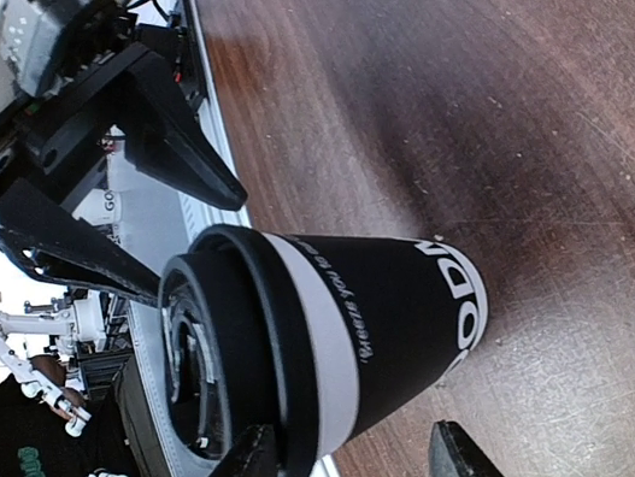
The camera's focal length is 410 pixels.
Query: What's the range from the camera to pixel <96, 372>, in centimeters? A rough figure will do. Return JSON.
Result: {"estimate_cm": 268}
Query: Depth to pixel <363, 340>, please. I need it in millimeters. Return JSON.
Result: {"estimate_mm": 112}
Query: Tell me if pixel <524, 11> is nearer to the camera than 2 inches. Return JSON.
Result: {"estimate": false}
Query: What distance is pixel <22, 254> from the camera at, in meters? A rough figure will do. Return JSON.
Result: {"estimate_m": 0.14}
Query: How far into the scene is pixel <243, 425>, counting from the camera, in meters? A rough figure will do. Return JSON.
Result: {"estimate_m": 0.09}
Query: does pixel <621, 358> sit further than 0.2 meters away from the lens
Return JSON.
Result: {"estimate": false}
